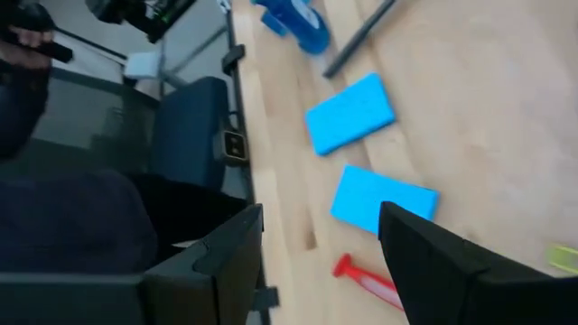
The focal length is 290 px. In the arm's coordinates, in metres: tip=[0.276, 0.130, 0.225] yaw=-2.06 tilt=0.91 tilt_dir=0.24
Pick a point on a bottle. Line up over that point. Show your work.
Bottle: at (293, 13)
Going straight down, the gripper lands at: (459, 233)
Gap right in the image ≈ -0.129 m
Gap up in the image ≈ 0.266 m
Image right, in the arm's axes = (cos(yaw), sin(yaw)) = (cos(-2.06), sin(-2.06)) = (-0.470, -0.883)
Image up, in the arm's axes = (-sin(yaw), cos(yaw)) = (0.883, -0.470)
Move = gap right · image right + gap up · image up = -0.129 · (-0.470, -0.883) + 0.266 · (0.883, -0.470) = (0.296, -0.011) m
New position = tip + move = (0.276, 0.130) + (0.296, -0.011) = (0.572, 0.119) m
Distance to move = √(0.296² + (-0.011)²) = 0.296 m
Lined up to begin with (within 0.02 m)? 0.296 ≥ 0.02, so no
